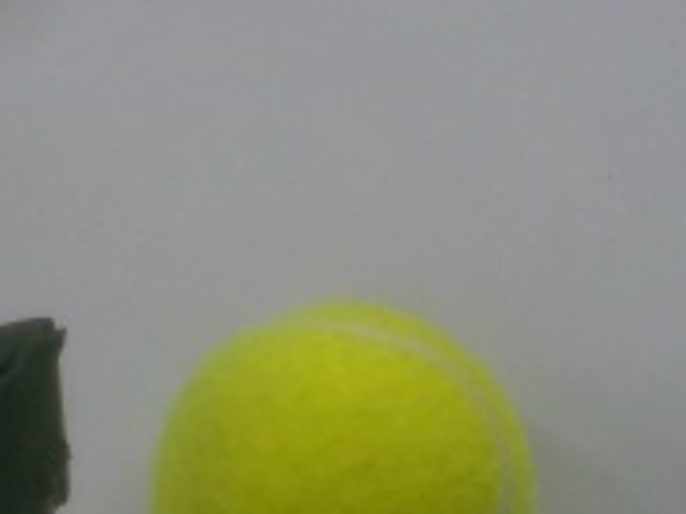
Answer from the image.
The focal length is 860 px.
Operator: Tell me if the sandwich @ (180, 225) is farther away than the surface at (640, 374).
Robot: no sandwich visible
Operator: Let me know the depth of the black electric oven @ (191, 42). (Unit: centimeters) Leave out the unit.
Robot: not in this picture
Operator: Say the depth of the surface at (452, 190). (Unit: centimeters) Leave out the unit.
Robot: 27.1
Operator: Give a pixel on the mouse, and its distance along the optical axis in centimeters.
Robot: no mouse in view
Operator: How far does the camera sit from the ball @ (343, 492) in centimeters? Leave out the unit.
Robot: 12.5
